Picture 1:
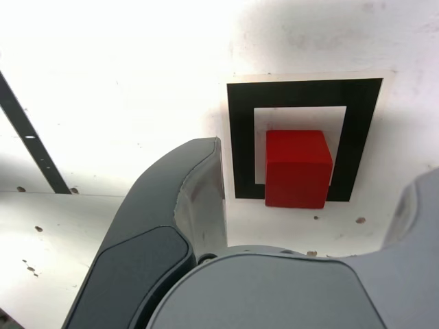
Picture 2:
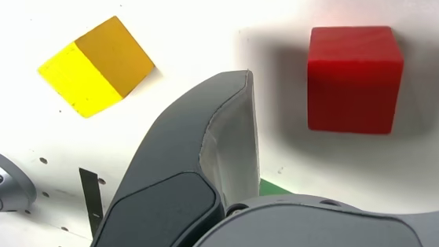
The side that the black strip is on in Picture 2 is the left.
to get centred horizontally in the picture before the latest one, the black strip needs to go right.
